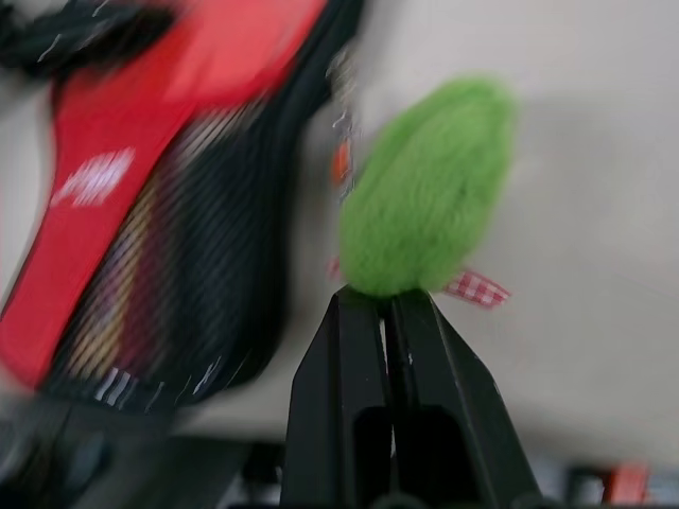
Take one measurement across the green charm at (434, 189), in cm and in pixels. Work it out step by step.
Real span ≈ 2.7 cm
Edge pixels: (369, 155), (488, 218)
Apparent span = √((488 - 369)² + (218 - 155)²) = 135 px
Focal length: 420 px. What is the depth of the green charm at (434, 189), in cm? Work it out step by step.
Distance = focal length × real span / apparent span = 420 × 2.7 / 135 = 8.4 cm
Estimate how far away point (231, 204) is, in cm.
14.4
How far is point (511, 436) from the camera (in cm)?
5.9
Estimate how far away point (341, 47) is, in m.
0.156
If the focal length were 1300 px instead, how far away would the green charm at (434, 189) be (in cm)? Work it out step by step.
Distance = focal length × real span / apparent span = 1300 × 2.7 / 135 = 26.0 cm
